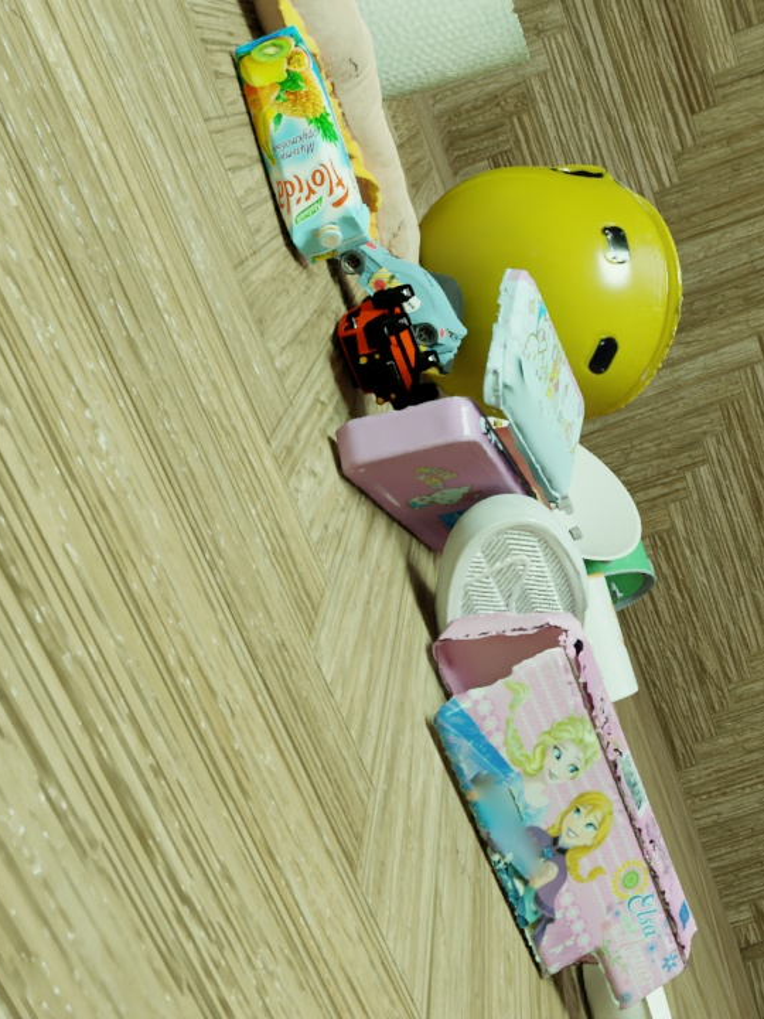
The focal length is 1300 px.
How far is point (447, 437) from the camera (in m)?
0.680
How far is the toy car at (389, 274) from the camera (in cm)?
80.3
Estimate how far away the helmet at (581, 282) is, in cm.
98.4
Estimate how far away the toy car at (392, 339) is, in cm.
71.8
